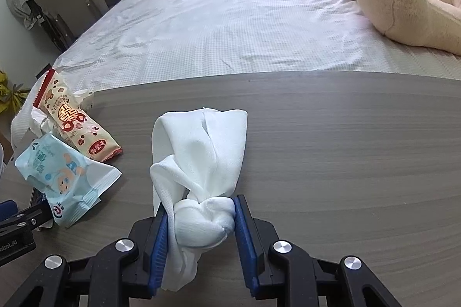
Working up from the photo's lower edge, would the red-and-cream snack wrapper be met sooner than the light blue wet-wipe pack? Format: JSON
Answer: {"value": "no"}
If a grayscale depth render shows close things white and distant things black, which would be whiter, the red-and-cream snack wrapper or the white tissue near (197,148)? Format: JSON
Answer: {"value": "the white tissue"}
Which side of the white tissue needs a block so the red-and-cream snack wrapper can't slide sideways into it, right or left, from the camera's view? Format: JSON
Answer: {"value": "left"}
For which would a laser rangefinder at the camera measure a longer light flight time: the red-and-cream snack wrapper or the white tissue? Format: JSON
Answer: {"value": "the red-and-cream snack wrapper"}
Which side of the red-and-cream snack wrapper, left or right in the camera view, faces away from the white tissue? Format: JSON
Answer: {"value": "left"}
If the light blue wet-wipe pack had to be moved to sit on the centre marker, should it go left or right? Format: JSON
Answer: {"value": "right"}
